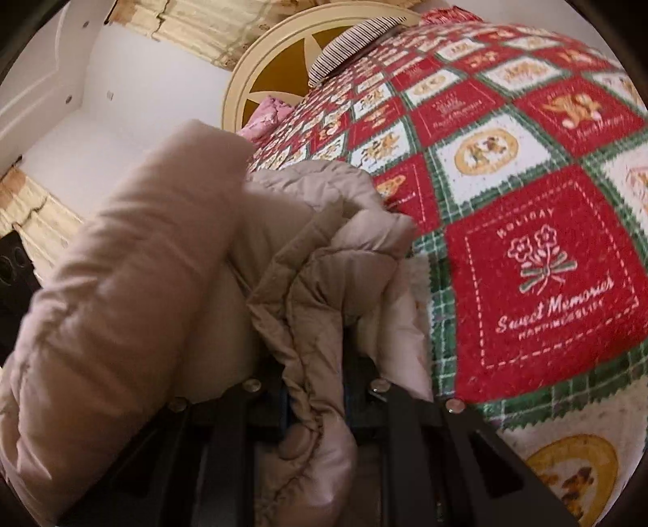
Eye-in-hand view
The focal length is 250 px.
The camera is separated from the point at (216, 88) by 50.3 in.
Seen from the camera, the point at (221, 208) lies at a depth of 3.3 in.
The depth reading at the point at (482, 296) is 3.2 in.
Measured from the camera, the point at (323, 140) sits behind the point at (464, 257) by 10.4 in.
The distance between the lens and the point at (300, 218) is 4.3 in.
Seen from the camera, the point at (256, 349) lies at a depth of 3.7 in.
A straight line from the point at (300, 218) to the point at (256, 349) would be 2.3 in long.
